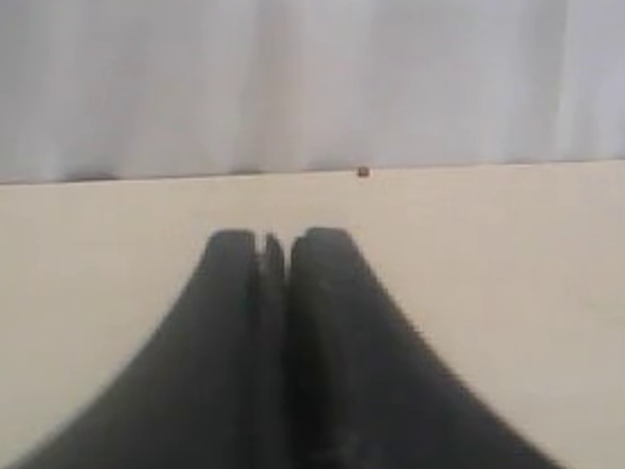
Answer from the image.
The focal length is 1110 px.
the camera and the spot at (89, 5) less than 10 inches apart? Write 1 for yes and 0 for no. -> 0
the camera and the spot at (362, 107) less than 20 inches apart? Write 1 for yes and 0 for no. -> 0
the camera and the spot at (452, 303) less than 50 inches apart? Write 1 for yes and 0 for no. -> 1
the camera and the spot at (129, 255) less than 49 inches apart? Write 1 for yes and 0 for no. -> 1
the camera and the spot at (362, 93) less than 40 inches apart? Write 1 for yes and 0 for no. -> 1
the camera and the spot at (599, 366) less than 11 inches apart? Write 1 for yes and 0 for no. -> 0
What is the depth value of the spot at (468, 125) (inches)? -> 28.8 inches
